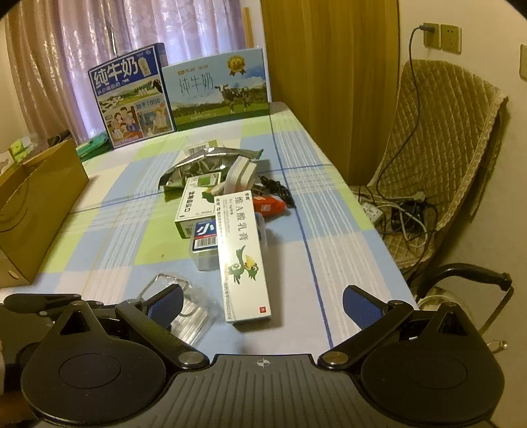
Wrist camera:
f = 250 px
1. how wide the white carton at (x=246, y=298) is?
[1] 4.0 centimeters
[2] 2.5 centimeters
1
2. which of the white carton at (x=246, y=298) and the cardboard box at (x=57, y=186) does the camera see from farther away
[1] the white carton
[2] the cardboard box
2
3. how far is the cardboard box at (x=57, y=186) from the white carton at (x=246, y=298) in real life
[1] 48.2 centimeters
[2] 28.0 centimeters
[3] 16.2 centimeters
1
